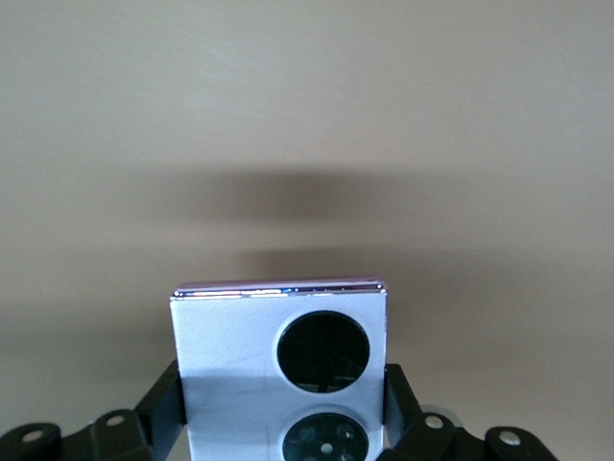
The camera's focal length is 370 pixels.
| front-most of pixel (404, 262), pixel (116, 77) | pixel (116, 77) |
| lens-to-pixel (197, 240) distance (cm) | 22.0 |
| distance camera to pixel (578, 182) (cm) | 23.2 |
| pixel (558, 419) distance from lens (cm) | 28.3 |
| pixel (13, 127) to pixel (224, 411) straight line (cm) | 18.4 |
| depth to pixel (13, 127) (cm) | 19.4 |
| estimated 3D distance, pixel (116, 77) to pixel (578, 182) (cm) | 27.7 |
